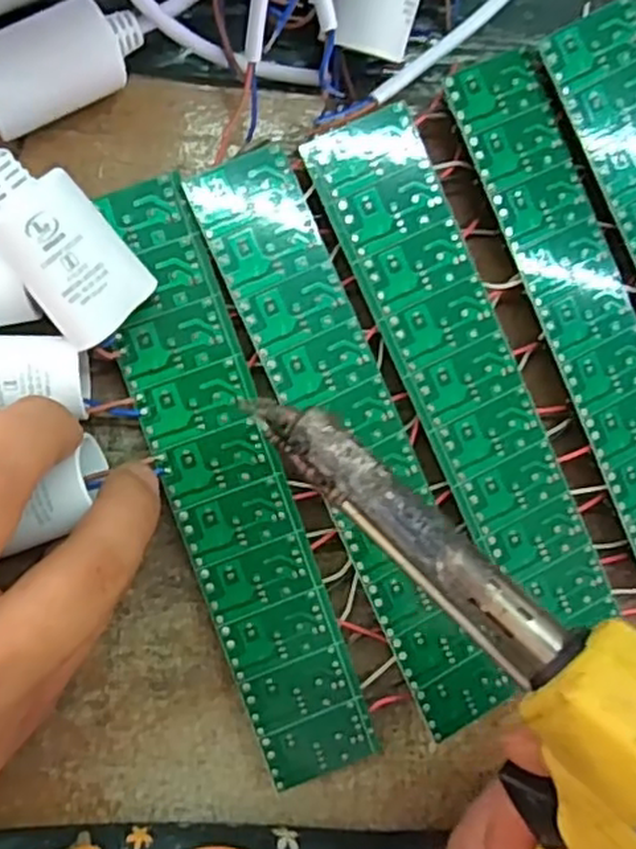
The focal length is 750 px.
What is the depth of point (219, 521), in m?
0.243
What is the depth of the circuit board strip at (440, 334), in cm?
25.2
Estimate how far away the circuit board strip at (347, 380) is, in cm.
24.7
